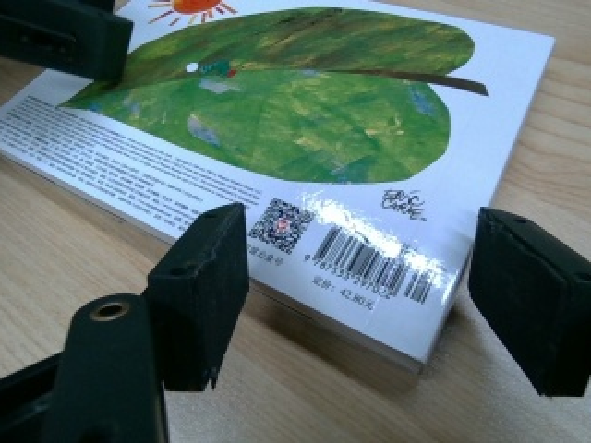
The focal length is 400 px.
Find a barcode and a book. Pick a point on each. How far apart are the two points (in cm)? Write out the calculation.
Barcode: pixel (355, 261), depth ~ 9.4 cm
Book: pixel (327, 111), depth ~ 12.5 cm
Difference in the image plane ~ 4.4 cm
Depth difference = 12.5 - 9.4 = 3.1 cm
Straight-line distance = sqrt(difference in the image plane**2 + depth difference**2) = sqrt(4.4**2 + 3.1**2) = 5.4 cm
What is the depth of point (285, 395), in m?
0.10
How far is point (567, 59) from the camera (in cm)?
16.1
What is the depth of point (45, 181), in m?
0.14
